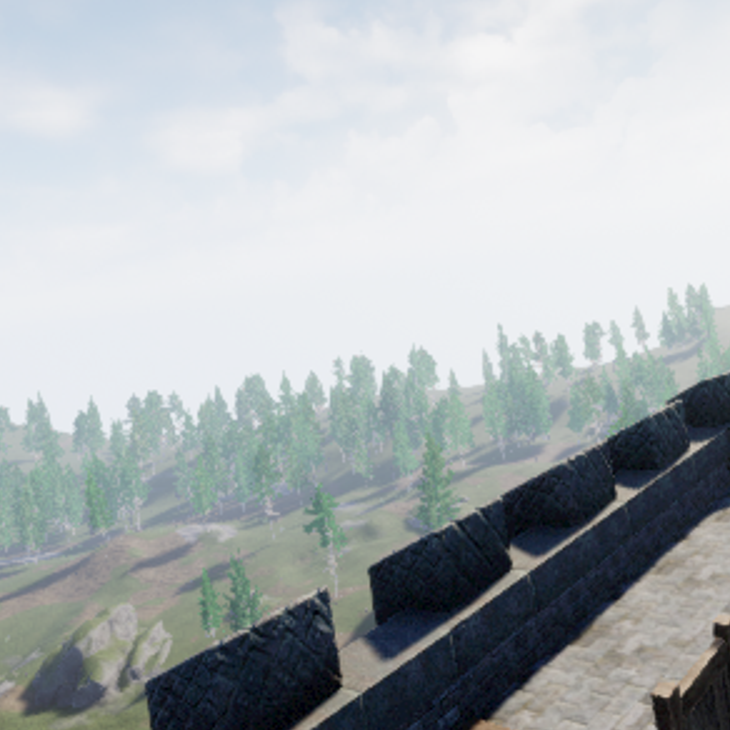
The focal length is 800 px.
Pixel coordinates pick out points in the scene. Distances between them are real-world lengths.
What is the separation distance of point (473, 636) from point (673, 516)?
5510 millimetres

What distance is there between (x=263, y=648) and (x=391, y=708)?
5.17ft

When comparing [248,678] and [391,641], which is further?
[391,641]

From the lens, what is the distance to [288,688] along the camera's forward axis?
7.99 m

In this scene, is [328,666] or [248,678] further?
[328,666]

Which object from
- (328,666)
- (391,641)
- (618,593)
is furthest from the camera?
(618,593)

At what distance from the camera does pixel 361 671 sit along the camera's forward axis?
8.67 meters

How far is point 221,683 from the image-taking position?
7518mm

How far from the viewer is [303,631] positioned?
8127mm

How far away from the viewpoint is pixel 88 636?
3369 inches

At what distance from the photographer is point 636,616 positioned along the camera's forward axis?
10826 mm

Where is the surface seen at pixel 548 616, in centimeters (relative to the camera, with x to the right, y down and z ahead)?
(243, 313, 1049)

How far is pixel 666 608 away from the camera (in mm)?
10781

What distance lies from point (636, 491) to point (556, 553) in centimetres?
258

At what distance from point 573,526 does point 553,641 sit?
1662 millimetres

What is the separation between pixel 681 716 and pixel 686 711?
13 centimetres

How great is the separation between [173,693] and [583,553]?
569cm

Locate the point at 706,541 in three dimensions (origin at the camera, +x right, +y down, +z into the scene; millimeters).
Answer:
(5581, 2803, 12779)

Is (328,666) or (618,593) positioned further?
(618,593)

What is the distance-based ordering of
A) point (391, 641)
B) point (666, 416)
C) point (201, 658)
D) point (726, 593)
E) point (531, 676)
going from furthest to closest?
point (666, 416) → point (726, 593) → point (531, 676) → point (391, 641) → point (201, 658)

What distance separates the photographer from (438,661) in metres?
8.96

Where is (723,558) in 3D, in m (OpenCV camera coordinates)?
(5.48, 2.88, 11.94)

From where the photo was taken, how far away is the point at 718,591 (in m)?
10.9
